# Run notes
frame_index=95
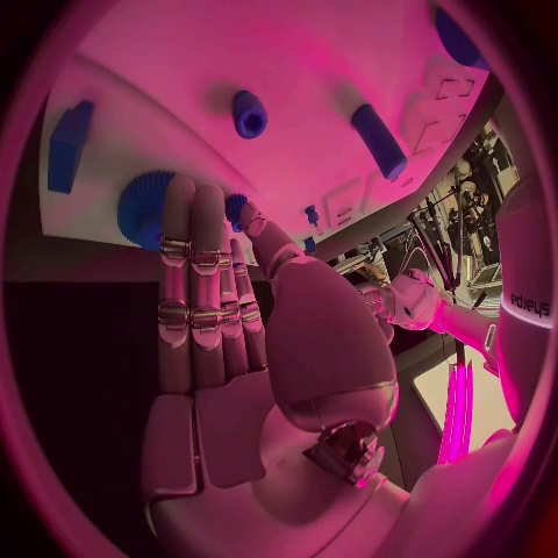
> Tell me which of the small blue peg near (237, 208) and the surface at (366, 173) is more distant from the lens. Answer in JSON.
{"estimate": "surface at (366, 173)"}
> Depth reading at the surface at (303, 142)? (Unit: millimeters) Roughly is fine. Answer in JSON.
{"estimate_mm": 87}
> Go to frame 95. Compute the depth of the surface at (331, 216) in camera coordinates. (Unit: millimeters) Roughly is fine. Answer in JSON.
{"estimate_mm": 214}
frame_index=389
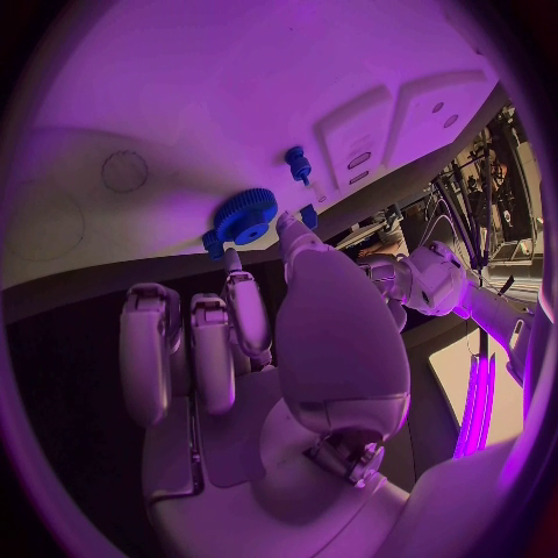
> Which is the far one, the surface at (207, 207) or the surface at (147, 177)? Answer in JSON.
{"estimate": "surface at (207, 207)"}
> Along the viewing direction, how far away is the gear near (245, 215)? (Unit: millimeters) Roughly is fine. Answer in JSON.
{"estimate_mm": 129}
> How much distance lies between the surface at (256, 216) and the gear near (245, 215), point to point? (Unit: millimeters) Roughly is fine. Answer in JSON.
{"estimate_mm": 9}
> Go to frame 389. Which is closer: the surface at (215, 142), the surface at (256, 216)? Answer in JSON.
{"estimate": "surface at (215, 142)"}
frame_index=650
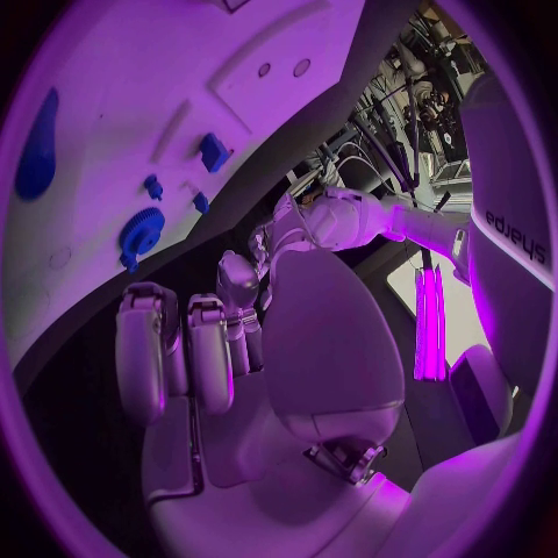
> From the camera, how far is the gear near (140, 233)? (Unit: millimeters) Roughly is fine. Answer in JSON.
{"estimate_mm": 140}
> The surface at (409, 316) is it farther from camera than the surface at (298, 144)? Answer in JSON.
{"estimate": true}
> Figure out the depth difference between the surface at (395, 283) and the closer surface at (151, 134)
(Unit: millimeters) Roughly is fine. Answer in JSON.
{"estimate_mm": 1740}
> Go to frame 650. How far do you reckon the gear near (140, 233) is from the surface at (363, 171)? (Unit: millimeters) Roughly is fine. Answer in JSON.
{"estimate_mm": 1496}
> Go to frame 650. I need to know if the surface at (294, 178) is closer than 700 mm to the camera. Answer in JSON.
{"estimate": false}
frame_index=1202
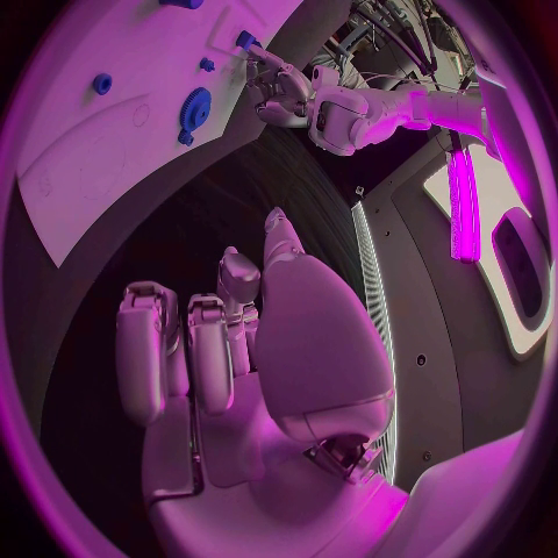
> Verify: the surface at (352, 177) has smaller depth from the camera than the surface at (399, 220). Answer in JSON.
{"estimate": false}
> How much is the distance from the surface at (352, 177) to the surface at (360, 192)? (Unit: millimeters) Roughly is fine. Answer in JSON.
{"estimate_mm": 302}
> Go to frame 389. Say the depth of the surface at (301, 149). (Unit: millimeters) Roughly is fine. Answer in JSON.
{"estimate_mm": 95}
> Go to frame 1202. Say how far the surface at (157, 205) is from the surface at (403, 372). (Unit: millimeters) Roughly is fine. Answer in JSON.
{"estimate_mm": 1806}
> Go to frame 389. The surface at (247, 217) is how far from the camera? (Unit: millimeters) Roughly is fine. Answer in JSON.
{"estimate_mm": 129}
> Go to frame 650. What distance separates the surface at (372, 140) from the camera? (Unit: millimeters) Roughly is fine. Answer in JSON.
{"estimate_mm": 455}
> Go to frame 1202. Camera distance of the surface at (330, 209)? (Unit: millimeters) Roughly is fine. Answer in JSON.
{"estimate_mm": 1951}
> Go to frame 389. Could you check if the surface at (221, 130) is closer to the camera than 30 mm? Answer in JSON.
{"estimate": false}
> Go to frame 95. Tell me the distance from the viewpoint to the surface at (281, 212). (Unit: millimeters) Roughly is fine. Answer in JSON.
{"estimate_mm": 173}
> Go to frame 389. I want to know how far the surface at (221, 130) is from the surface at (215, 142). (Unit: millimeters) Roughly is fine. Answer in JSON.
{"estimate_mm": 6}
